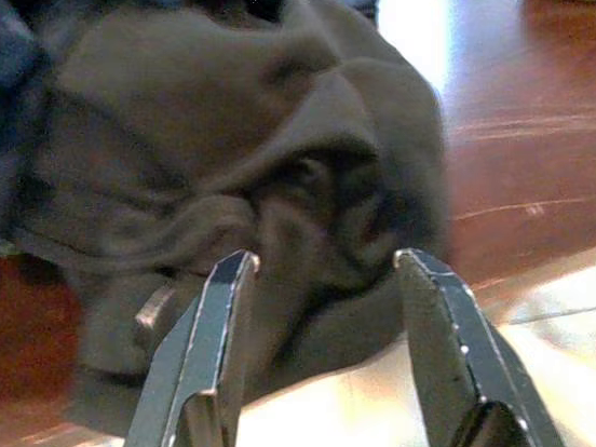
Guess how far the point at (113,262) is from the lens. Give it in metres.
0.203 metres.

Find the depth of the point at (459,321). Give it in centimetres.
7.9 centimetres.

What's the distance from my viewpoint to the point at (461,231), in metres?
0.241 metres.

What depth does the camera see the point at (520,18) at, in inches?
13.4 inches.

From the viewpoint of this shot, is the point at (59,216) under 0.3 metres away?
Yes.

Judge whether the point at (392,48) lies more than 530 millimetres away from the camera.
No.

